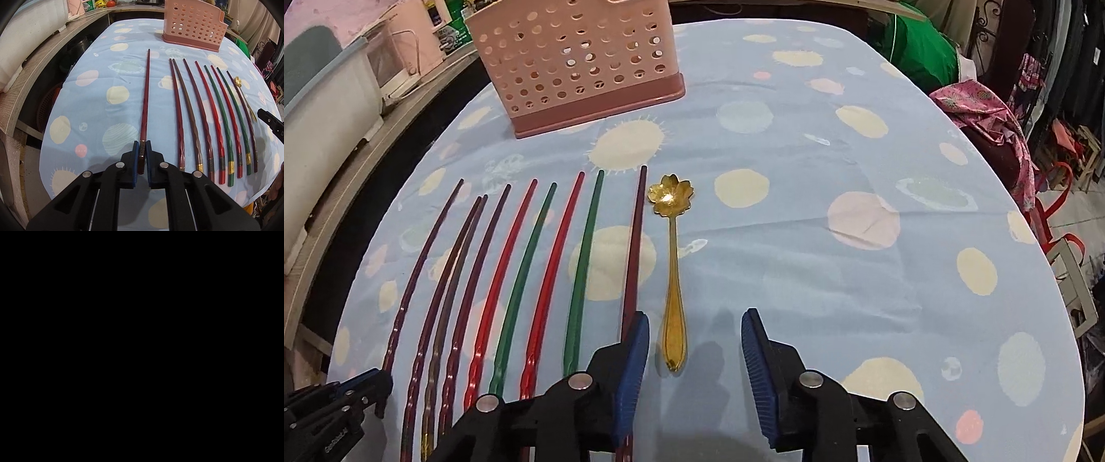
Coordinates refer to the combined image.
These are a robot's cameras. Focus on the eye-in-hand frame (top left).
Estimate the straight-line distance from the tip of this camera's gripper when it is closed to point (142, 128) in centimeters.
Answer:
2.0

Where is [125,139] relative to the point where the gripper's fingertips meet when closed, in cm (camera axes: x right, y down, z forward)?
(-2.1, -0.4, 0.1)

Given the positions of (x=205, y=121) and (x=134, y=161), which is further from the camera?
(x=205, y=121)

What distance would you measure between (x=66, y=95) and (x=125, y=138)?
139mm

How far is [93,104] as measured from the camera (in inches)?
6.09

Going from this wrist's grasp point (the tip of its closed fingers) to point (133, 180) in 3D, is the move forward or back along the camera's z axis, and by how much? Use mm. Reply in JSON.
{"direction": "back", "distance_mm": 70}

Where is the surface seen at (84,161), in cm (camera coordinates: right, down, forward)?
(-7.5, 5.9, 11.8)

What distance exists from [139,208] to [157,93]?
0.523 ft

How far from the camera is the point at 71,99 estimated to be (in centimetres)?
16.0

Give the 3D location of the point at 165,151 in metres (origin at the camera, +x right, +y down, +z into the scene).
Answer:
(0.028, 0.043, 0.125)

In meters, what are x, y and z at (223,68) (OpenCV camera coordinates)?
(0.206, -0.120, 0.203)

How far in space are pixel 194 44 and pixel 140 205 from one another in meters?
0.364

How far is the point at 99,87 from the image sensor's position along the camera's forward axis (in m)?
0.169

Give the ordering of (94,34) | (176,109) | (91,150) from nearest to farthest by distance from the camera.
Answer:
(91,150)
(176,109)
(94,34)

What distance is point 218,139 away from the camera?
12.6cm

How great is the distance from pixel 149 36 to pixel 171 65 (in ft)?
0.523

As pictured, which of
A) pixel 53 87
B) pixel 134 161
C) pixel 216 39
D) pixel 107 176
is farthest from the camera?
pixel 53 87

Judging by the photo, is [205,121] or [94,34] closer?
[205,121]

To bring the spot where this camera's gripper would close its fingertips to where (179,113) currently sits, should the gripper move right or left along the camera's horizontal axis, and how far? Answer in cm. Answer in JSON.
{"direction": "right", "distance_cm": 5.2}

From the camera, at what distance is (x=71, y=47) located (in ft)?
1.279

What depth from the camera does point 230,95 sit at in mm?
165

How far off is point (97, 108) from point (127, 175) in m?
0.115

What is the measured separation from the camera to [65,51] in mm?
402

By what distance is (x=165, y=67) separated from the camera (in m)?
0.191

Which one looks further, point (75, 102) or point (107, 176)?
point (75, 102)

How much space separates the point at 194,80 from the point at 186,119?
0.281 feet

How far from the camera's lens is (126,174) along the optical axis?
0.067m
